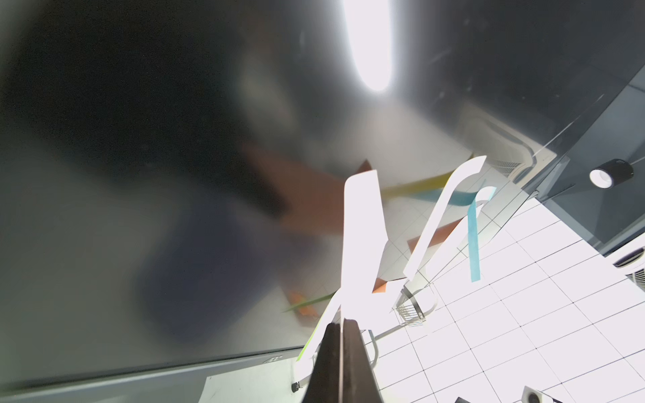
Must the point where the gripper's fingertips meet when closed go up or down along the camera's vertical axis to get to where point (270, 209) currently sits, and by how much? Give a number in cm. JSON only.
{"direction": "up", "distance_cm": 4.8}

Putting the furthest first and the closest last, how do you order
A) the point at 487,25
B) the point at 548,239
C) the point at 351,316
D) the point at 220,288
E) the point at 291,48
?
the point at 548,239
the point at 351,316
the point at 220,288
the point at 487,25
the point at 291,48

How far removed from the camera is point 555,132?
0.539ft

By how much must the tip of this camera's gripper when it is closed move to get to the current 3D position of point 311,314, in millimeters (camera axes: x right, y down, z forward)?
(-15, 37, 91)

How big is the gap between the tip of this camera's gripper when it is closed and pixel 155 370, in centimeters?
9.6

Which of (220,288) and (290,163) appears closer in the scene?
(290,163)

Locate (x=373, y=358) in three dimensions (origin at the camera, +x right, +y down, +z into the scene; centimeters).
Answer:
(14.4, 49.1, 75.3)

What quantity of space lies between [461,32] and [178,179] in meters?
0.080

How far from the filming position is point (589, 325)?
63.8 cm

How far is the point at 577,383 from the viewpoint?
0.598 m

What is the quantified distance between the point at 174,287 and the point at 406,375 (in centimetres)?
91.4

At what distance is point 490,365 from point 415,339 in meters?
0.217

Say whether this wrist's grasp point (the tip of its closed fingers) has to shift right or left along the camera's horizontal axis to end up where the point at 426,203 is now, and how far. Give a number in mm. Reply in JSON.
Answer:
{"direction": "right", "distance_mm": 58}

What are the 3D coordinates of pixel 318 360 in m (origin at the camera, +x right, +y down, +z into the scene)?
(-0.004, 0.048, 0.073)

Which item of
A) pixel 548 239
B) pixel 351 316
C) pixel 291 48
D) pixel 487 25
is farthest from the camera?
pixel 548 239

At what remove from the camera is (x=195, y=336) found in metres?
0.111

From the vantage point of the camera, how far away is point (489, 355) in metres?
0.697

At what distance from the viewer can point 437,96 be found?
0.074 m

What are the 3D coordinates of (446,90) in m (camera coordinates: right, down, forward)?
(0.038, -0.034, 0.074)

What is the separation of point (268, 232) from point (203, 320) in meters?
0.059

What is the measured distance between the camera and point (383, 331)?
0.804m

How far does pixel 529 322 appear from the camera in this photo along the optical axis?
2.278 ft

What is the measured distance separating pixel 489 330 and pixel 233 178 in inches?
37.18

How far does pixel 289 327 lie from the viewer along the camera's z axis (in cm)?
17.9

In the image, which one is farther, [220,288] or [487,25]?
[220,288]

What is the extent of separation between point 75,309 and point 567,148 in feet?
1.150
